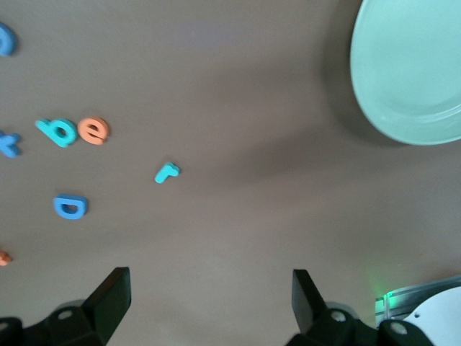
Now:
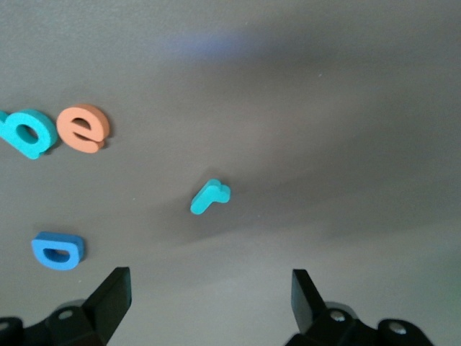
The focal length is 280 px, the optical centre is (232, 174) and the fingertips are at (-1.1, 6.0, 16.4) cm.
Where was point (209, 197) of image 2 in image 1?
[166, 172]
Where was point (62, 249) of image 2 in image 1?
[73, 204]
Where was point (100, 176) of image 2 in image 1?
[101, 158]
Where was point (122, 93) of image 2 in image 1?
[117, 112]
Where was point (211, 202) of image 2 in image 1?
[167, 175]
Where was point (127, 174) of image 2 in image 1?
[117, 158]
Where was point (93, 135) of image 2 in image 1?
[99, 135]
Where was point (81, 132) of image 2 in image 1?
[92, 132]
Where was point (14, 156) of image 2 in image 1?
[50, 144]
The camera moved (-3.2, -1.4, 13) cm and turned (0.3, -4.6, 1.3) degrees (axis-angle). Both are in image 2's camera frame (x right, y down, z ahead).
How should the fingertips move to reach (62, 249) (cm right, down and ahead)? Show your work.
Same point in image 1: (73, 204)
Lens distortion: small
Corrected for the turn = (73, 204) rotated by (-0.3, 4.6, -1.3) degrees = (102, 207)
Shift in y = 207 - 249 = -42 px
Pixels from centre = 207 - 174 = 33 px
Depth = (focal length × move down - pixels from centre × move ahead) / shift = (280 × (-1.4) - 33 × 13) / (-42) = (-392 - 429) / (-42) = -821 / (-42) = 19.5 cm
Right of the camera ≈ -12.0 cm
Down from the camera ≈ 5.3 cm
From the fingertips = (right, down, depth) - fingertips = (-12.0, 5.3, 19.5) - (-1.1, 6.0, 16.4) = (-10.9, -0.7, 3.1) cm
Is that point where the fingertips would close? no
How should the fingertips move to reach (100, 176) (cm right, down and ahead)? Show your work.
Same point in image 1: (101, 158)
Lens distortion: small
Corrected for the turn = (101, 158) rotated by (-0.3, 4.6, -1.3) degrees = (127, 163)
Shift in x = 127 - 100 = 27 px
Pixels from centre = 127 - 232 = -105 px
Depth = (focal length × move right - pixels from centre × move ahead) / shift = (280 × (-3.2) - (-105) × 13) / 27 = (-896 - (-1365)) / 27 = 469 / 27 = 17.4 cm
Right of the camera = (x - centre x) × depth / focal length = (100 - 232) × 17.4 / 280 = -8.2 cm
Down from the camera = (y - centre y) × depth / focal length = (176 - 174) × 17.4 / 280 = 0.1 cm
From the fingertips = (right, down, depth) - fingertips = (-8.2, 0.1, 17.4) - (-1.1, 6.0, 16.4) = (-7.1, -5.9, 1.0) cm
Is that point where the fingertips would close? no
